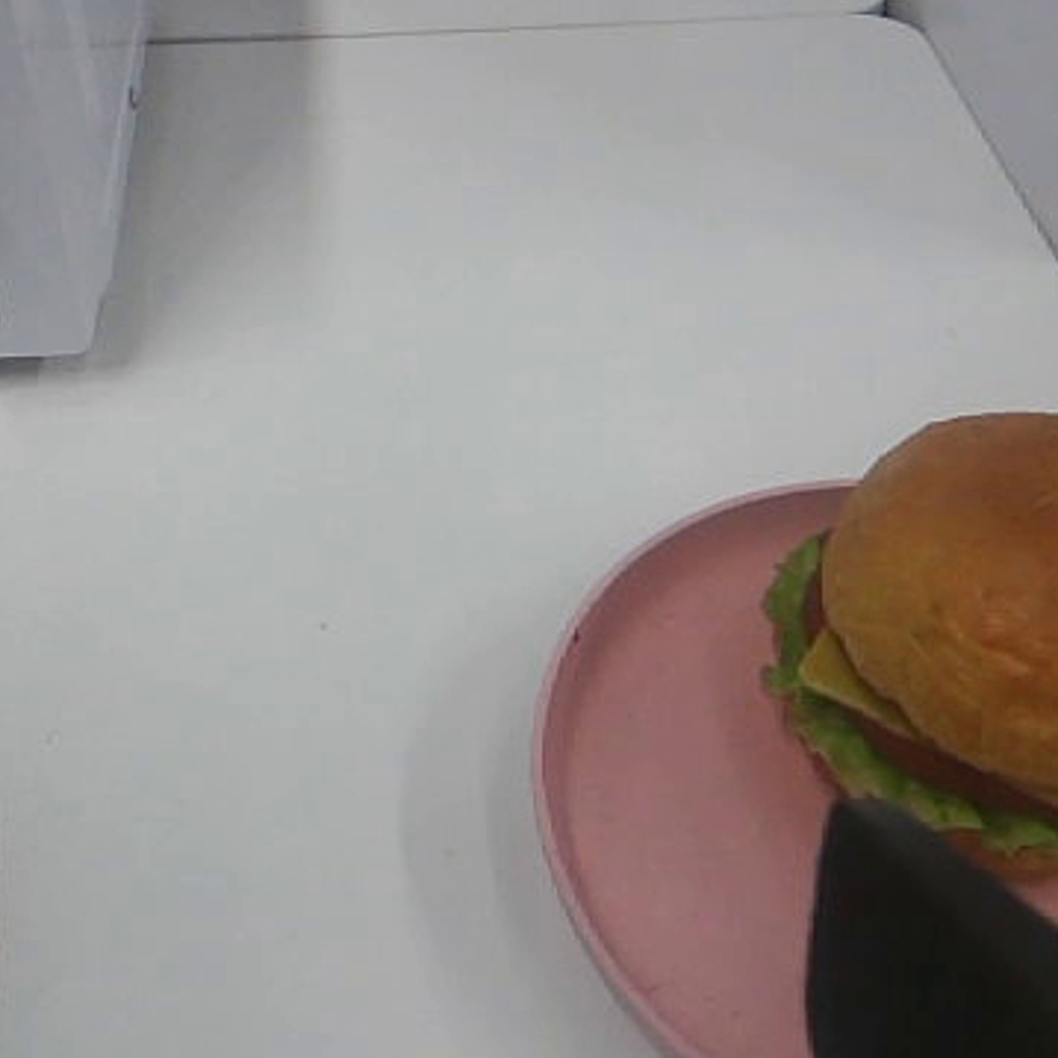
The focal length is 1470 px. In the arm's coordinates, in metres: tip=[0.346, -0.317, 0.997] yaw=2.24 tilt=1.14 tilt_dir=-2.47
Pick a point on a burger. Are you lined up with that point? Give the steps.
Burger: at (1035, 608)
Where the gripper would land if lowered straight down: below the picture
Error right in the picture ≈ 0.144 m
Error up in the picture ≈ 0.156 m
Picture right, in the arm's axes = (cos(yaw), sin(yaw)) = (cos(2.24), sin(2.24)) = (-0.620, 0.784)
Picture up, in the arm's axes = (-sin(yaw), cos(yaw)) = (-0.784, -0.620)
Move = error right × picture right + error up × picture up = 0.144 × (-0.620, 0.784) + 0.156 × (-0.784, -0.620) = (-0.212, 0.016) m
New position = tip + move = (0.346, -0.317) + (-0.212, 0.016) = (0.134, -0.301) m
Distance to move = √((-0.212)² + 0.016²) = 0.213 m
Lined up (within 0.02 m)? 0.213 ≥ 0.02, so no
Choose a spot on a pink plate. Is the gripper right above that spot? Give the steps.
Pink plate: at (682, 800)
Where the gripper would land if lowered straight down: below the picture
Error right in the picture ≈ 0.077 m
Error up in the picture ≈ 0.163 m
Picture right, in the arm's axes = (cos(yaw), sin(yaw)) = (cos(2.24), sin(2.24)) = (-0.620, 0.784)
Picture up, in the arm's axes = (-sin(yaw), cos(yaw)) = (-0.784, -0.620)
Move = error right × picture right + error up × picture up = 0.077 × (-0.620, 0.784) + 0.163 × (-0.784, -0.620) = (-0.176, -0.041) m
New position = tip + move = (0.346, -0.317) + (-0.176, -0.041) = (0.170, -0.358) m
Distance to move = √((-0.176)² + (-0.041)²) = 0.181 m
Lined up (within 0.02 m)? 0.181 ≥ 0.02, so no
